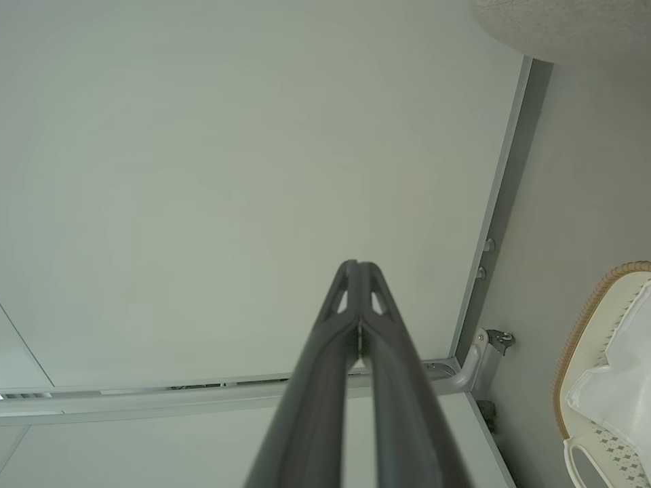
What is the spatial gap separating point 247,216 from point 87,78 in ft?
1.15

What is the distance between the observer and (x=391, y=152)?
66.5 cm

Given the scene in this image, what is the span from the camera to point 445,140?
65.6cm

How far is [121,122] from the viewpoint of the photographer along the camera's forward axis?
59.7 cm

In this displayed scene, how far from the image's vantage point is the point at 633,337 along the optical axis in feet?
1.25

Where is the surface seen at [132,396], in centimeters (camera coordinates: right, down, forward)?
(-48.2, 38.4, 85.8)

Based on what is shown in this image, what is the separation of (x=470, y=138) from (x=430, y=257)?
0.942ft

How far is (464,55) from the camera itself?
57.8cm

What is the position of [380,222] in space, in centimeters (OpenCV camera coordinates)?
(12.4, -4.8, 74.4)

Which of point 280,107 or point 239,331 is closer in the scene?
point 280,107

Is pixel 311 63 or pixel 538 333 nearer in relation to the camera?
pixel 311 63

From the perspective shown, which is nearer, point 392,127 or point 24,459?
point 392,127

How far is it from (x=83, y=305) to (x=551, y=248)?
1.02 meters

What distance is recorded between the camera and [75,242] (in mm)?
698

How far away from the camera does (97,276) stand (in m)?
0.74

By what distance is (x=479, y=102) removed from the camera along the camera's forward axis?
62.0 cm

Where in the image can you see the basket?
(582, 319)

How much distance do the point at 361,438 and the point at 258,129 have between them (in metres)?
0.72
